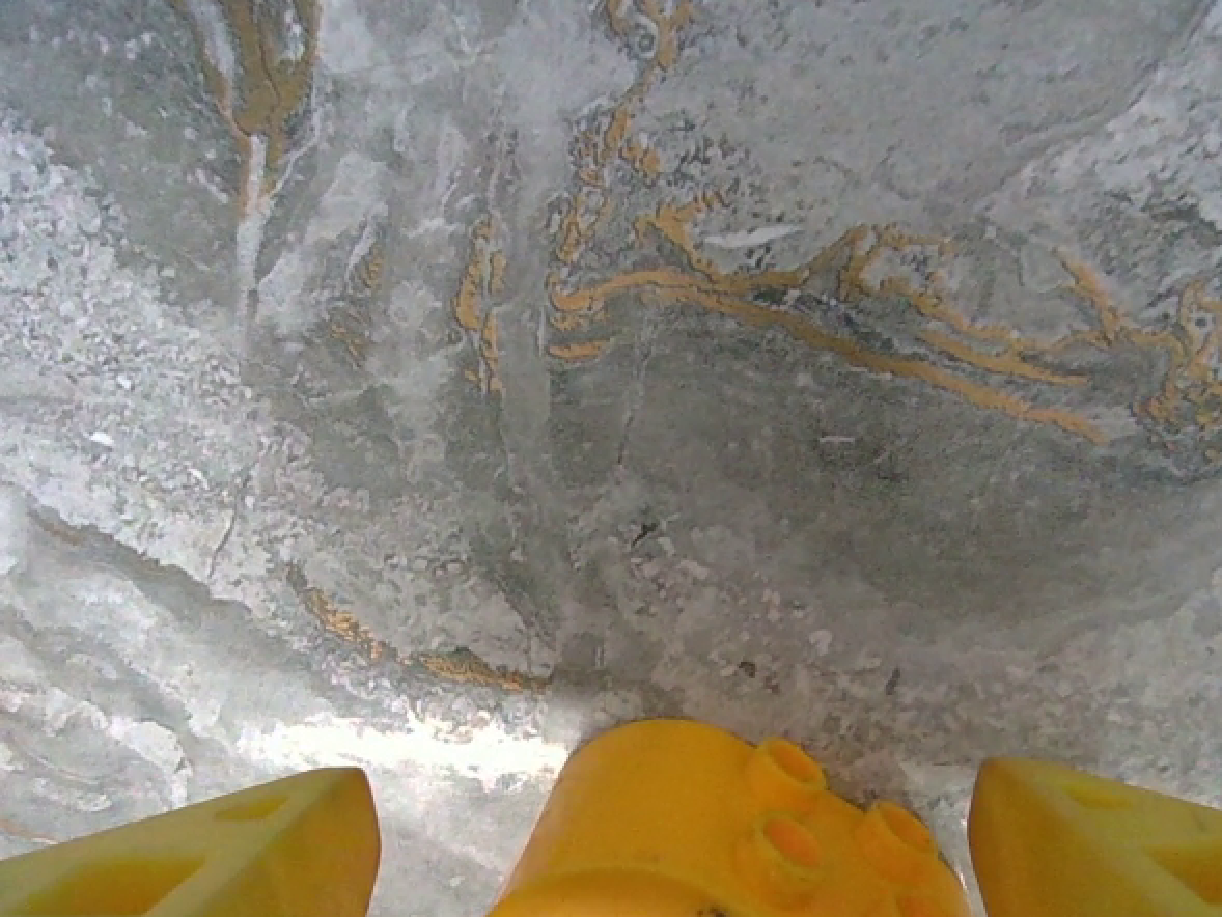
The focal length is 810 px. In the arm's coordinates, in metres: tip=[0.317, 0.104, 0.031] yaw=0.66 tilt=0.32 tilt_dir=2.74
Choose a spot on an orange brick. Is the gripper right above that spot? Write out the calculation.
Orange brick: pixel (706, 893)
Going straight down, the gripper lands at: (675, 803)
Error right in the picture: about 0.005 m
Error up in the picture: about -0.001 m
Picture right, in the arm's axes = (cos(yaw), sin(yaw)) = (cos(0.66), sin(0.66)) = (0.790, 0.613)
Picture up, in the arm's axes = (-sin(yaw), cos(yaw)) = (-0.613, 0.790)
Move = error right * picture right + error up * picture up = 0.005 * (0.790, 0.613) + (-0.001) * (-0.613, 0.790) = (0.005, 0.002) m
Target = tip + move = (0.317, 0.104) + (0.005, 0.002) = (0.322, 0.106) m
Length of the move = sqrt(0.005^2 + 0.002^2) = 0.005 m
Lined up (within 0.02 m)? 0.005 < 0.02, so yes
